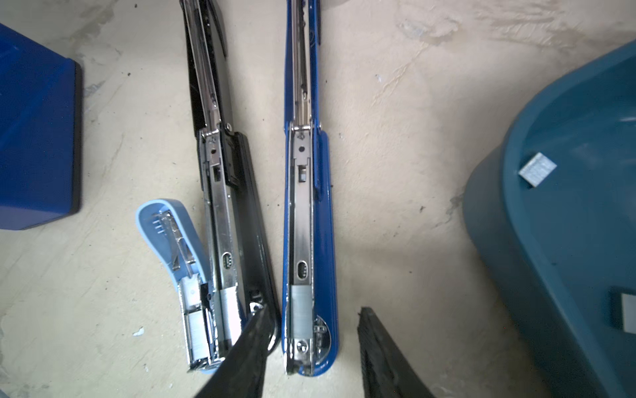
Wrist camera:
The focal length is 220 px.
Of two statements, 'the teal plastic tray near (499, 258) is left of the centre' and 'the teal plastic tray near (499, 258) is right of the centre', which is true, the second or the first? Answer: the second
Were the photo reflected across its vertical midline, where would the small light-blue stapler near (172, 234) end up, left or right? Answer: right
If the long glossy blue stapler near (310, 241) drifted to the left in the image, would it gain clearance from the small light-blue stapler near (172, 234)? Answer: no
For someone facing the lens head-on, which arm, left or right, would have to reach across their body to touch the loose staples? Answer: right
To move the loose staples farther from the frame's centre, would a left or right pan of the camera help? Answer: left
